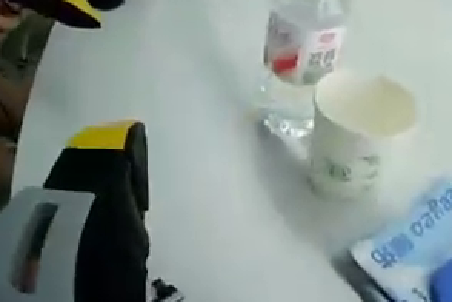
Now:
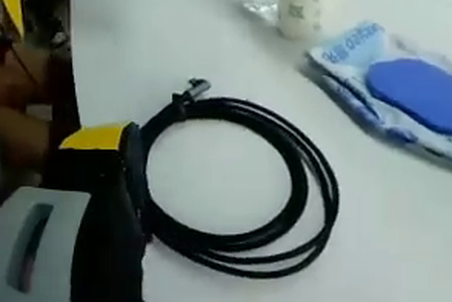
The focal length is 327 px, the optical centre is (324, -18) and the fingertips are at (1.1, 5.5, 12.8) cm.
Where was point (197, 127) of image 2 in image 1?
out of view
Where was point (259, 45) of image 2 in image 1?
[277, 199]
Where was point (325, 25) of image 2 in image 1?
[380, 185]
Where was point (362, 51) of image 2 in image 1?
[433, 237]
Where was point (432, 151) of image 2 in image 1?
out of view
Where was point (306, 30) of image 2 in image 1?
[351, 190]
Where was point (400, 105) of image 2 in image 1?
out of view
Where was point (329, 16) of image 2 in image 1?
[389, 175]
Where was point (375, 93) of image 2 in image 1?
out of view
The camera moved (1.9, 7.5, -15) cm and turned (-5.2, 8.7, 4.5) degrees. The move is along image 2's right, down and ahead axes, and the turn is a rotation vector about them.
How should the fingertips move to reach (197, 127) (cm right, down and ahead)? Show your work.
Match in image 1: out of view, so can't triangulate
Depth: about 21.7 cm
Right of the camera: about -9.7 cm
Down from the camera: about 10.9 cm
Offset = (right, down, depth) - fingertips = (-9.7, 10.9, 21.7) - (1.1, 5.5, 12.8) = (-10.8, 5.4, 8.9) cm
Would closing now pinch that exact spot? no
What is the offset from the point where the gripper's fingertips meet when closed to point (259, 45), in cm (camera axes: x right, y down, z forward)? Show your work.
Match in image 1: (277, 199)
Lens distortion: too large to triangulate
Depth: about 34.3 cm
Right of the camera: about -7.1 cm
Down from the camera: about 6.7 cm
Offset = (right, down, depth) - fingertips = (-7.1, 6.7, 34.3) - (1.1, 5.5, 12.8) = (-8.2, 1.2, 21.5) cm
Would closing now pinch that exact spot? no
